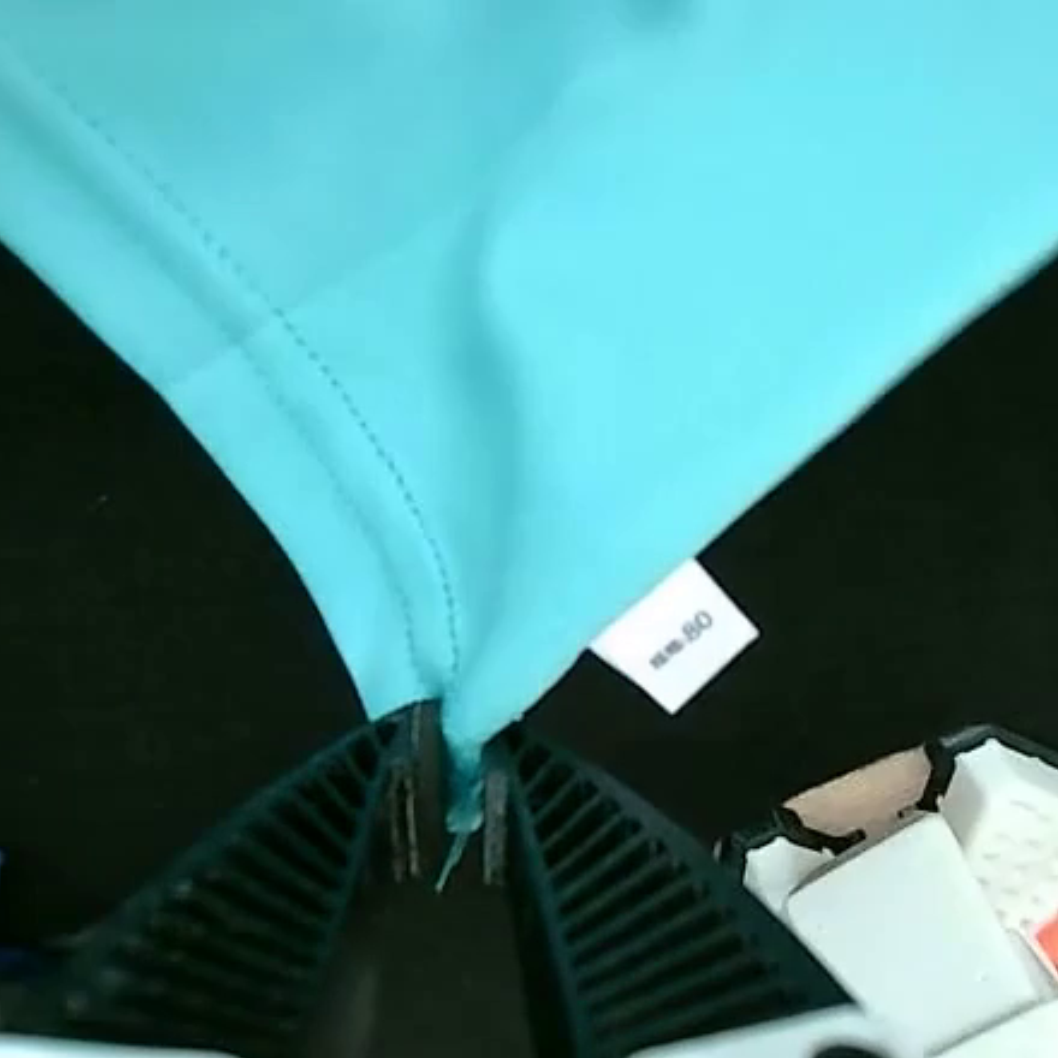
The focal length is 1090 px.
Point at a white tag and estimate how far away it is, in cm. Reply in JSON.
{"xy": [674, 636], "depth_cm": 22.1}
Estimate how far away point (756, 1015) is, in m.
0.085
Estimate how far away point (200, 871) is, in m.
0.097
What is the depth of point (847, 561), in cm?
21.6
